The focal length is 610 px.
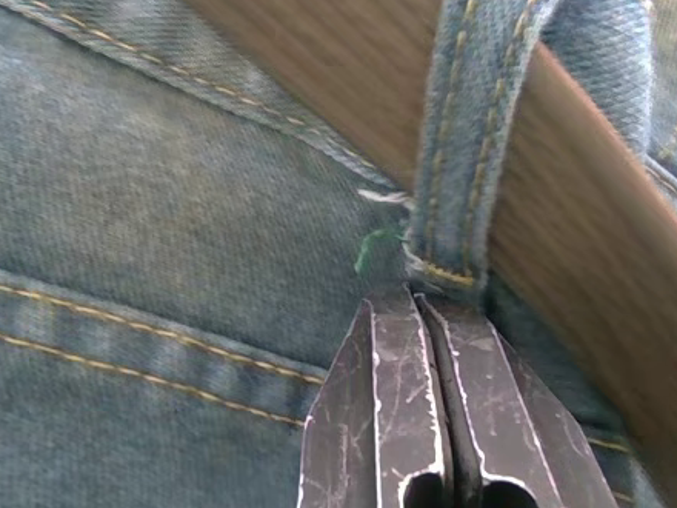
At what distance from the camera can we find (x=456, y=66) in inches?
3.17

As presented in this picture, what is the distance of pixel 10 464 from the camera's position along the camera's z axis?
90 millimetres

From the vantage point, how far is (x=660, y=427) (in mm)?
87

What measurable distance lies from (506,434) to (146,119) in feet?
0.26

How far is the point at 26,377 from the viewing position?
0.304 ft

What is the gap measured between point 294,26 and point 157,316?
5.0 cm

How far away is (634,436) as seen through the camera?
0.302ft

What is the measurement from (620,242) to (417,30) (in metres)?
0.04

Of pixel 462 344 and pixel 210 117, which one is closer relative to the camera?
pixel 462 344

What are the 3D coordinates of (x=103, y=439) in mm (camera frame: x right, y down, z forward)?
(-35, 28, 93)

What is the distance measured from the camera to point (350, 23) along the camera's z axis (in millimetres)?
87

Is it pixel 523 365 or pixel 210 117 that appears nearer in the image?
pixel 523 365

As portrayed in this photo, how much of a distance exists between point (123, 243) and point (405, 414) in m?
0.06

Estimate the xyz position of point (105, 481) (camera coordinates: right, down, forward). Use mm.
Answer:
(-34, 33, 91)

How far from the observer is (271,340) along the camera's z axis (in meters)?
0.10

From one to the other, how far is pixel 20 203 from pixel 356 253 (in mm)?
54

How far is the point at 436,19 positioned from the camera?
8.2cm

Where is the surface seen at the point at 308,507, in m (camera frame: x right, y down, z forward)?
(-0.003, 0.024, 0.058)

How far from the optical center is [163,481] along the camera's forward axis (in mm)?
93

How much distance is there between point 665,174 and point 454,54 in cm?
6.2
